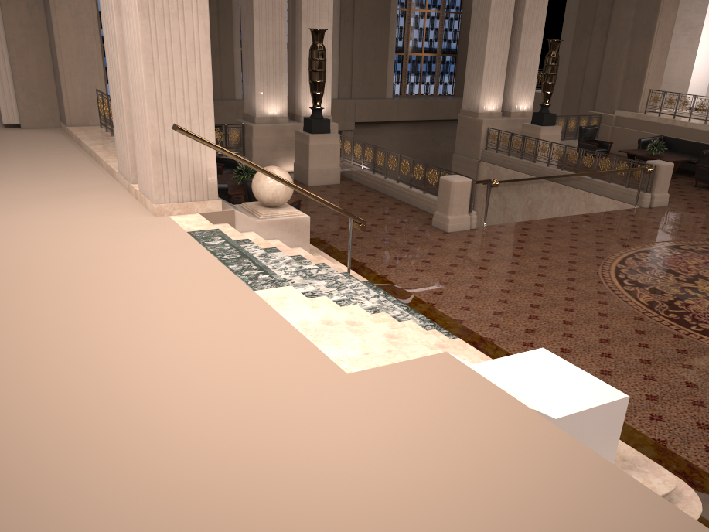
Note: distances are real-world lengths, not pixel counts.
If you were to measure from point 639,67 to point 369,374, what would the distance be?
686 inches

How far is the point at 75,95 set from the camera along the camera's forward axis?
12.1m

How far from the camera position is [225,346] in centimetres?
451

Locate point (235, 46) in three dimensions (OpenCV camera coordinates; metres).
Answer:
(-3.42, -6.26, 20.71)

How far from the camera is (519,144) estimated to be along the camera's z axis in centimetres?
1618

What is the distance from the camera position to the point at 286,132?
14605mm

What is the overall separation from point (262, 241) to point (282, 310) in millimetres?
2658

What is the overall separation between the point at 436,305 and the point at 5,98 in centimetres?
879

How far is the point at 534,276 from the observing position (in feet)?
29.9

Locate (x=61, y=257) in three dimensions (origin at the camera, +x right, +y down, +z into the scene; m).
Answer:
(-2.56, -0.07, 6.08)

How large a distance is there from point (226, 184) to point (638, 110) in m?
13.0

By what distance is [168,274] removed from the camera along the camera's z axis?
577 cm

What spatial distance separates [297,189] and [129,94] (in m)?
2.08

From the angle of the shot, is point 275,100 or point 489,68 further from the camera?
point 489,68

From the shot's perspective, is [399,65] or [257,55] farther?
[399,65]

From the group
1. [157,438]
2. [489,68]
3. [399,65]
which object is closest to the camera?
[157,438]

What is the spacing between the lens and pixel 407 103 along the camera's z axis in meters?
23.7

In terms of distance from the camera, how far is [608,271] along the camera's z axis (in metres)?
9.48

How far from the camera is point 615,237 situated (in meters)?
11.1

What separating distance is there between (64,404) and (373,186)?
410 inches

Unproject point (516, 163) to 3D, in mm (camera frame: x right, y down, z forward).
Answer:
(3773, -2351, 16181)

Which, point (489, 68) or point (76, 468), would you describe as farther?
point (489, 68)

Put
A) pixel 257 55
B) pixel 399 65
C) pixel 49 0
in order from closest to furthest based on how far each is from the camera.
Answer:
1. pixel 49 0
2. pixel 257 55
3. pixel 399 65
